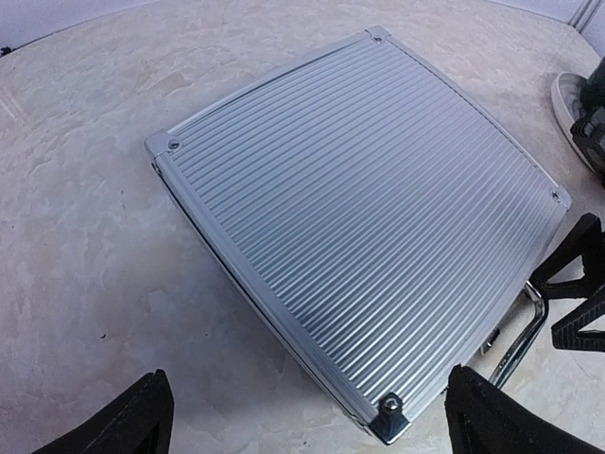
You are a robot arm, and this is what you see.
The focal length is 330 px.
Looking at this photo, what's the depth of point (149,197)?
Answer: Point (149,197) sits about 23.1 cm away.
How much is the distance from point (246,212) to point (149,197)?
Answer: Straight line: 11.2 cm.
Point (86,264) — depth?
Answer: The depth is 20.6 cm.
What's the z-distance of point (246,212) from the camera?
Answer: Its depth is about 16.2 cm.
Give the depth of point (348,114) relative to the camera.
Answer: About 19.1 cm from the camera.
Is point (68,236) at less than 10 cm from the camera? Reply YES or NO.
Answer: NO
